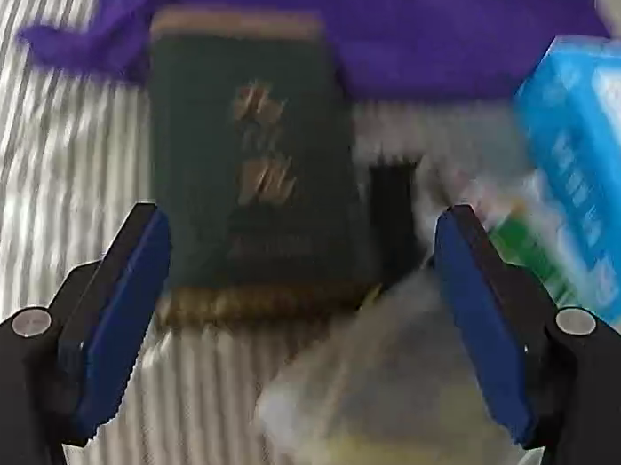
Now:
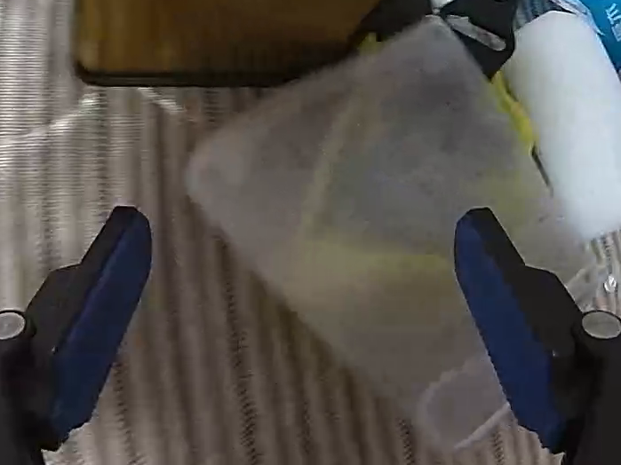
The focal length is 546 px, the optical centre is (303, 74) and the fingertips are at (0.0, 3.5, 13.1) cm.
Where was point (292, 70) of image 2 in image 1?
[318, 313]
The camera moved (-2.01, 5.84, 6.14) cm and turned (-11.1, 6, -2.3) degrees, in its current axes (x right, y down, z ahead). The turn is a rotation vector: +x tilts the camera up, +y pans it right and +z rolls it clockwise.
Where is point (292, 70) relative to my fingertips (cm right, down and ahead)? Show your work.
Match in image 1: (318, 313)
Lens distortion: too large to triangulate
Estimated depth ~ 16.7 cm
Right of the camera = (x - centre x) * depth / focal length = (292 - 303) * 16.7 / 546 = -0.3 cm
Down from the camera = (y - centre y) * depth / focal length = (70 - 74) * 16.7 / 546 = -0.1 cm
Offset = (right, down, depth) - fingertips = (-0.3, -0.1, 16.7) - (0.0, 3.5, 13.1) = (-0.3, -3.6, 3.6) cm
Would closing now pinch that exact spot? no
